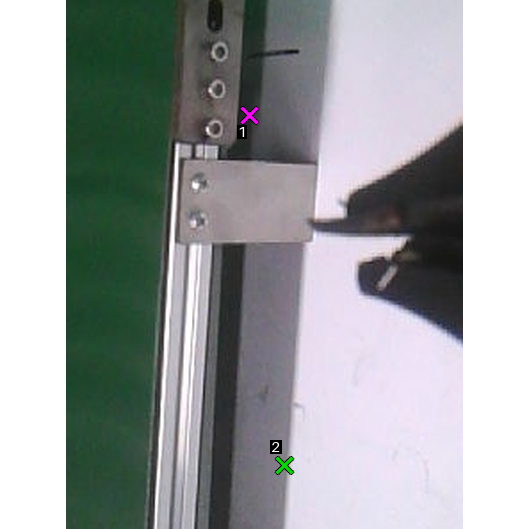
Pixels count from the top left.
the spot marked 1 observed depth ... 41.0 centimeters
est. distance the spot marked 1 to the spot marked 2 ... 16.2 centimeters
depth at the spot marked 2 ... 39.9 centimeters
